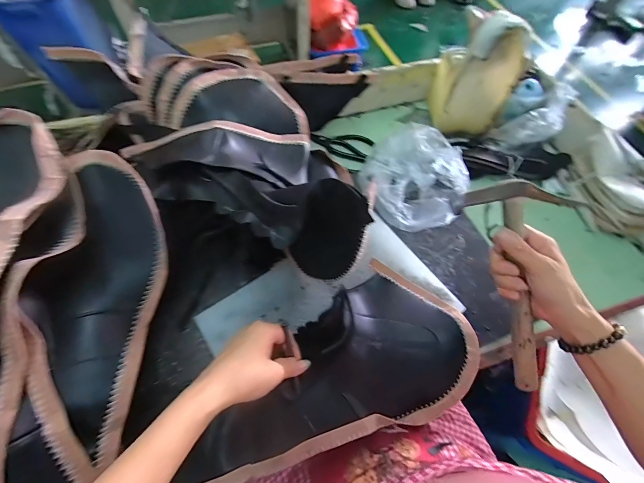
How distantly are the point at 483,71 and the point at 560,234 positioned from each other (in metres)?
0.319

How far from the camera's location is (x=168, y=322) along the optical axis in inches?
15.99

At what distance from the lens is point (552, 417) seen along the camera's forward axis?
2.150 ft

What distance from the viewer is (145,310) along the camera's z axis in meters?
0.351

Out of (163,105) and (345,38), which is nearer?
(163,105)

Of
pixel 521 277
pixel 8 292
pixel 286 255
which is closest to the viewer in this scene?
pixel 8 292

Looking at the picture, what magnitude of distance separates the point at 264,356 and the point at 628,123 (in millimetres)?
2744

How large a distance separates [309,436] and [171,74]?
0.509 m

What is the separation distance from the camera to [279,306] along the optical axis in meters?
0.404

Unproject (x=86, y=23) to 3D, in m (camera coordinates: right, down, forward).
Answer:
(-0.921, -0.852, 1.182)

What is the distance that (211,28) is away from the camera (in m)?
1.618

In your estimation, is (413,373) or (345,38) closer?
(413,373)

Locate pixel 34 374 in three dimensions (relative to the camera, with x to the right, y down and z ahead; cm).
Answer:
(-26.5, 12.3, 27.9)

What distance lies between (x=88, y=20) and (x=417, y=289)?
162.7cm

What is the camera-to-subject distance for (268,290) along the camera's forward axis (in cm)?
41.6

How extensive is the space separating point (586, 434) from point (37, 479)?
89.9 cm

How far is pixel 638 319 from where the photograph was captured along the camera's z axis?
69.5 centimetres

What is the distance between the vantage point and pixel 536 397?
2.003ft

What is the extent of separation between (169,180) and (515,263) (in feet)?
1.354

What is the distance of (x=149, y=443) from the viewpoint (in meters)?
0.227

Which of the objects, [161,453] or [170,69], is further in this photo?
[170,69]

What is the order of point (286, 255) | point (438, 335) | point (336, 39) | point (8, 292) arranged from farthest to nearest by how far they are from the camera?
point (336, 39)
point (286, 255)
point (438, 335)
point (8, 292)

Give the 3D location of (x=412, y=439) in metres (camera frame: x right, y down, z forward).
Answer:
(0.118, 0.259, 0.395)
